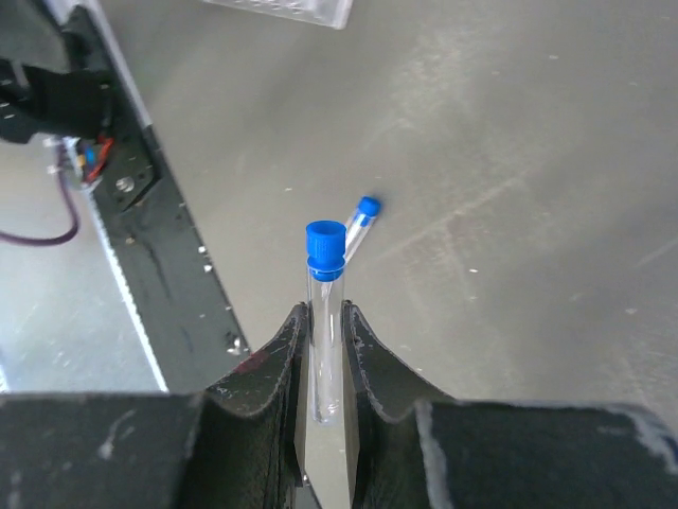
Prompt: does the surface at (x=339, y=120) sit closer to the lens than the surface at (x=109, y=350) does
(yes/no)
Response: Yes.

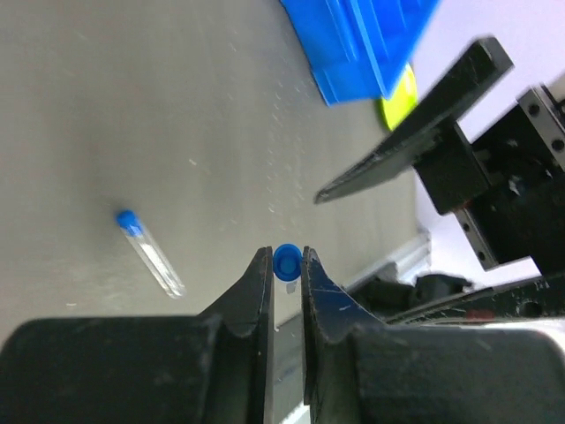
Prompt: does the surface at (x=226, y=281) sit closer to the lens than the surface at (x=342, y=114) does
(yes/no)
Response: Yes.

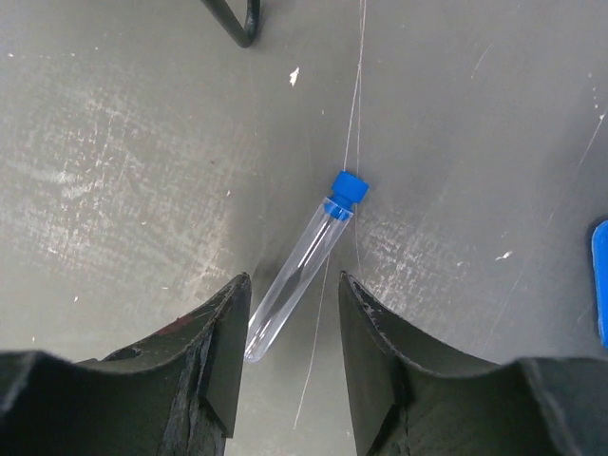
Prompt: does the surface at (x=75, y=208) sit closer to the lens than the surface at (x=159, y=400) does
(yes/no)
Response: No.

